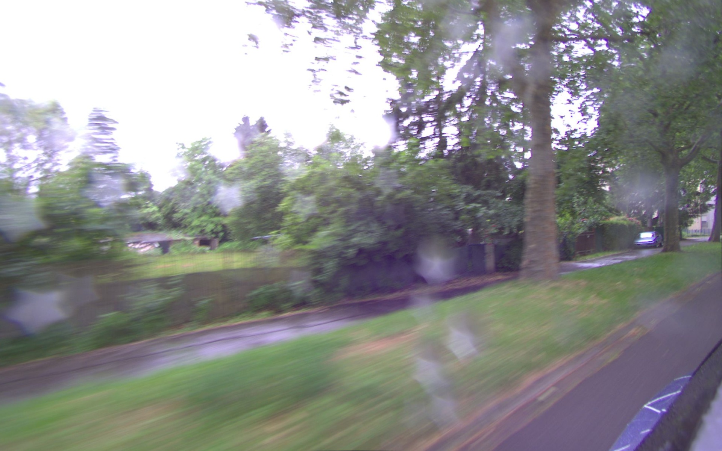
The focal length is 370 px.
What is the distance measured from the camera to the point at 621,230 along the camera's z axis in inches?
1232

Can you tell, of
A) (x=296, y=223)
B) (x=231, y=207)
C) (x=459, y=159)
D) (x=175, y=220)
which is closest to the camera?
(x=296, y=223)

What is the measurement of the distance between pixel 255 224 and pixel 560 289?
685 inches

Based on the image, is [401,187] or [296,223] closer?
[401,187]

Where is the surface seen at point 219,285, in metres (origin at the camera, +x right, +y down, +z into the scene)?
(-3.80, 1.71, 10.34)

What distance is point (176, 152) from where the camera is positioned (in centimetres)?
5282

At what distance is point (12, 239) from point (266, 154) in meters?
17.6

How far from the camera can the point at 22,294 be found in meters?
7.39

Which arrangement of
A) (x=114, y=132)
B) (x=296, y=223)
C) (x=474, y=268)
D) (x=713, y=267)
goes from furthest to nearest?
(x=474, y=268), (x=296, y=223), (x=713, y=267), (x=114, y=132)

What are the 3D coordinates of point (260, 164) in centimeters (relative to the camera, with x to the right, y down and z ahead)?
(-562, -324, 2195)

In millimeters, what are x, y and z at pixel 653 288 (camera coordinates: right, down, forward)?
(5945, 1291, 7459)

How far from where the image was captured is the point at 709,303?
681 centimetres

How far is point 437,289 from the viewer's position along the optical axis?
45.1 ft

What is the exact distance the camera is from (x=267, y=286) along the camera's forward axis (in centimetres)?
1081

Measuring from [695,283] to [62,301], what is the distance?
14.5 m

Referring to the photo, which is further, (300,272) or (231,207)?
(231,207)

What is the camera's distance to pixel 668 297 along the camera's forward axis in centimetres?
705

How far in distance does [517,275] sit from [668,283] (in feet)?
9.61

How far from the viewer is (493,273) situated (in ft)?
60.9

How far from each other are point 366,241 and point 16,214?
8.86 m

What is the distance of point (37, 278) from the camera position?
24.0 ft

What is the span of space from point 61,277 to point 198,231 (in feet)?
132

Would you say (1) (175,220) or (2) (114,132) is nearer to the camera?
(2) (114,132)
